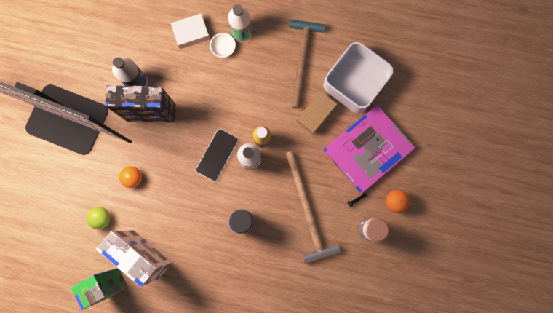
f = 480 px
<question>Looking at this photo, what's the depth of the box at (140, 103)?</question>
<answer>About 1.30 metres.</answer>
<question>What depth does the camera see the bin at (357, 77) at?</question>
<answer>About 1.52 metres.</answer>
<question>From the camera, how far is point (59, 121)?</question>
<answer>About 1.49 metres.</answer>
<question>Depth comparison between point (378, 105) and point (145, 275): which is farther?</question>
<answer>Point (378, 105).</answer>
<question>Tell me how far into the scene point (382, 164) sits, measured from the camera.</question>
<answer>About 1.47 metres.</answer>
